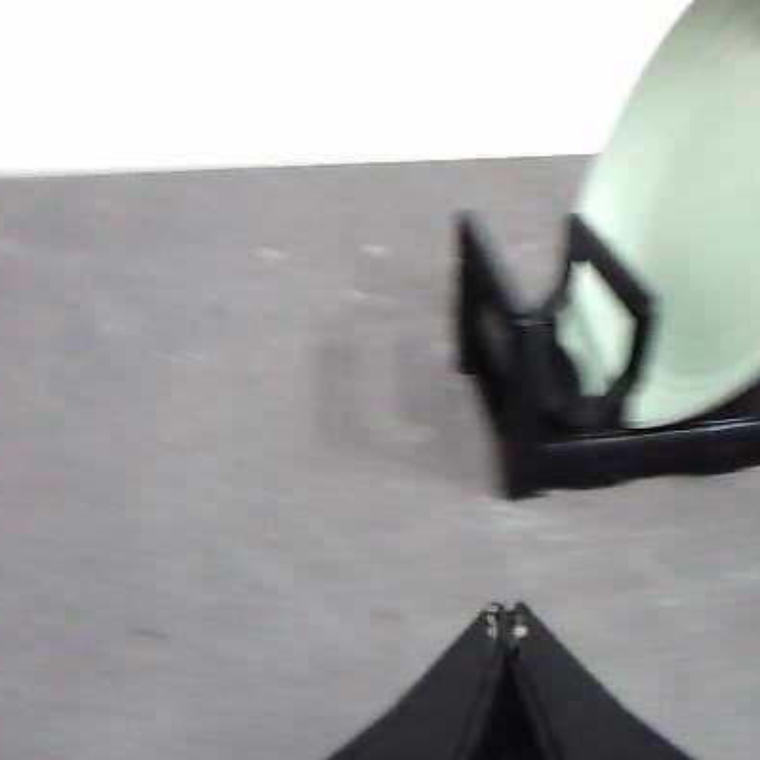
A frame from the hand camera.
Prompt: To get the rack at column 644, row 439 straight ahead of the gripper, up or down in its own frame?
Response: down

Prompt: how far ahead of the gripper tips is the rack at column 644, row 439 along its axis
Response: 21.4 centimeters

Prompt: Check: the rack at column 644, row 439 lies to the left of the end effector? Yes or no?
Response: no

